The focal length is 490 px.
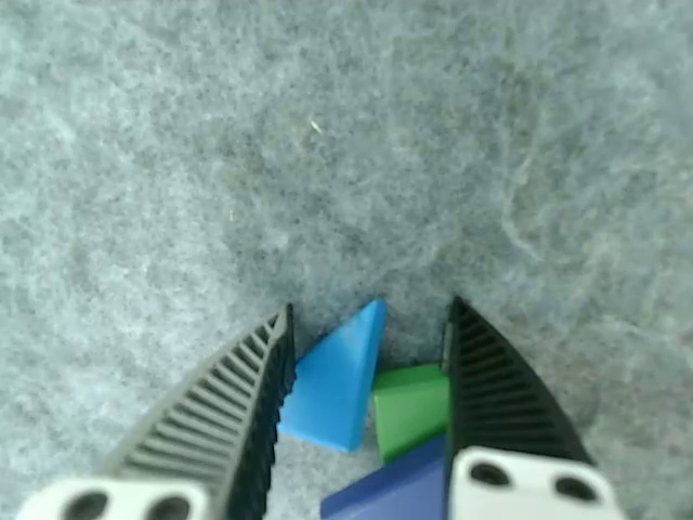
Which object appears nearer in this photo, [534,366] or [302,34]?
[302,34]

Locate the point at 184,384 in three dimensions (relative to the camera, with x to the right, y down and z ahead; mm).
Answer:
(-31, 23, 94)

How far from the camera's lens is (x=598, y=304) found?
11.6 centimetres

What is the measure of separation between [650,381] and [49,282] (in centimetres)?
14.7

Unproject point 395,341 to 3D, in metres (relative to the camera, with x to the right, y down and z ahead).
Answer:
(0.012, 0.019, 0.118)

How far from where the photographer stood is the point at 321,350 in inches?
4.52

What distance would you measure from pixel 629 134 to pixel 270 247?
81mm

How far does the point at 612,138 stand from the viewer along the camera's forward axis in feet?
0.34

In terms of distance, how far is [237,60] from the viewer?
99 millimetres

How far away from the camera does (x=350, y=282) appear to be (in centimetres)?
11.3

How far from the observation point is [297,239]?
110 mm

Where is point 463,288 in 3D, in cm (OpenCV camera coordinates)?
(2.8, 0.6, 11.4)

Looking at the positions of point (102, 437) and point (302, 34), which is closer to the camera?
point (302, 34)

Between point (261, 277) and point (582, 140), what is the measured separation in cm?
7.6

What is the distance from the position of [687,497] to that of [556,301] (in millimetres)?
75

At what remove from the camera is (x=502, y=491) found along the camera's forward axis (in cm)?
7.0

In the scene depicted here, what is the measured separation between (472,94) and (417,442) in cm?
8.0

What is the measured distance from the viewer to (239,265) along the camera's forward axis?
11.2 cm

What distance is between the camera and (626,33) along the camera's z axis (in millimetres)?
98

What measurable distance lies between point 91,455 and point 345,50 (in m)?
0.12

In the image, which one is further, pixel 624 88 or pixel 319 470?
pixel 319 470
